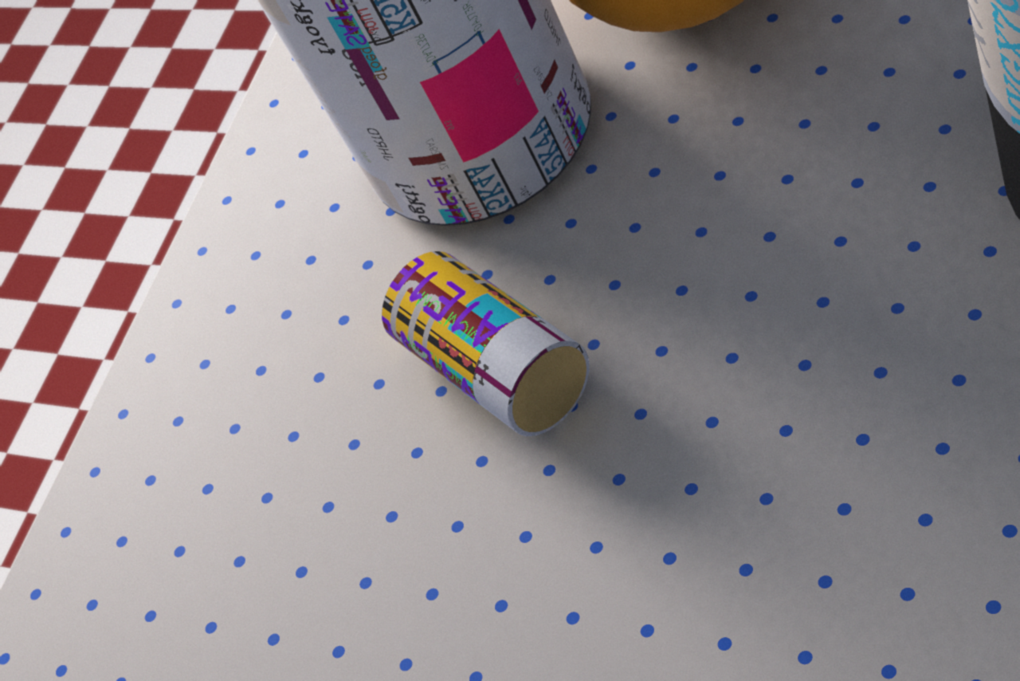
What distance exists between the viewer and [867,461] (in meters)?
0.42

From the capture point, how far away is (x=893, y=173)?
0.47m

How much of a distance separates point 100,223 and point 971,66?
1.19m

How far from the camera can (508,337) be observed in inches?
17.51

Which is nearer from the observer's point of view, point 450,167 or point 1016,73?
point 1016,73

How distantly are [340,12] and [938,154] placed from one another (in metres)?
0.15

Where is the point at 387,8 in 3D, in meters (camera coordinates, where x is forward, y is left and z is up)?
(0.437, 0.029, 0.077)

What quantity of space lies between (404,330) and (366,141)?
2.06 inches

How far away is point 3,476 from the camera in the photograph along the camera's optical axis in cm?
144.8

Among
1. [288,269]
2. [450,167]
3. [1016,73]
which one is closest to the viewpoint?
[1016,73]

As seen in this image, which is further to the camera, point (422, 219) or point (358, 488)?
point (422, 219)

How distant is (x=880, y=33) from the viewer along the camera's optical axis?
495 millimetres

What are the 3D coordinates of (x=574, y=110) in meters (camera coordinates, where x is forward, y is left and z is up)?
(0.496, -0.017, 0.061)

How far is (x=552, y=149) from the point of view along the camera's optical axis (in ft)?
1.62

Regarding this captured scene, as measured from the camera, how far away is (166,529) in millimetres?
480

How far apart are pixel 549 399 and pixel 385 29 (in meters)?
0.10

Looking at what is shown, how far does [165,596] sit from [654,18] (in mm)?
195

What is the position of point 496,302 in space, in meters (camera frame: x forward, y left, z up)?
(0.455, 0.003, 0.009)

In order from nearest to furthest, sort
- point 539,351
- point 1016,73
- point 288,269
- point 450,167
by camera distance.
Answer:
point 1016,73
point 539,351
point 450,167
point 288,269

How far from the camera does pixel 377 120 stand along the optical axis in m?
0.47

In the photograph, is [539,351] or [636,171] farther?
[636,171]

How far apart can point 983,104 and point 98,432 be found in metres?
0.25

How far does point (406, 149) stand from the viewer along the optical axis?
47.7cm
